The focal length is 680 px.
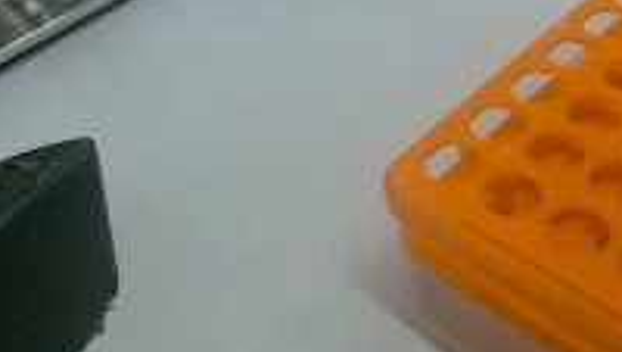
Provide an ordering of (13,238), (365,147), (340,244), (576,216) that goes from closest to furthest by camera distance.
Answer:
(13,238) → (576,216) → (340,244) → (365,147)

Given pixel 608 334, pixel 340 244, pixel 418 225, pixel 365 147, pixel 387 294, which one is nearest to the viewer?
pixel 608 334

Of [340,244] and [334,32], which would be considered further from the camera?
[334,32]

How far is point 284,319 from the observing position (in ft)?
0.785

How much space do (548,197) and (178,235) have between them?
15.2cm

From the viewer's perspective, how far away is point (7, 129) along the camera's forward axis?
1.169 feet

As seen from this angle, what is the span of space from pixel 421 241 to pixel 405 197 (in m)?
0.019

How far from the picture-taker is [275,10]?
0.385 m

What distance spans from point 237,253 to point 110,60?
168 millimetres

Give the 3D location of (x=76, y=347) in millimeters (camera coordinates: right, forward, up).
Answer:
(-26, 80, -19)

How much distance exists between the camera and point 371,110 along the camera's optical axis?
30.8cm

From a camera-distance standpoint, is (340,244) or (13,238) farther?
(340,244)

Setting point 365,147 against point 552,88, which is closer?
point 552,88

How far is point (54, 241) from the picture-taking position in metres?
0.075

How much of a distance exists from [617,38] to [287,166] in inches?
5.61

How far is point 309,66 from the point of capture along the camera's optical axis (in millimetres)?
342

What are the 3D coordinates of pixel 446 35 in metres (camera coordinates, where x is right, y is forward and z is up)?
(0.069, 0.337, 0.071)

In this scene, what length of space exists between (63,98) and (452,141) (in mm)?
231

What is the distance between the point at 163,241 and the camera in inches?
10.97

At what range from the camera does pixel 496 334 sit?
216 millimetres

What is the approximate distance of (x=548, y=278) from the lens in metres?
0.171

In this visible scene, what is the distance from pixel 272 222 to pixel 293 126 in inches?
2.26

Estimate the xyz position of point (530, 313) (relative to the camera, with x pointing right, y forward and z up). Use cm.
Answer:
(6.2, 18.5, -3.9)
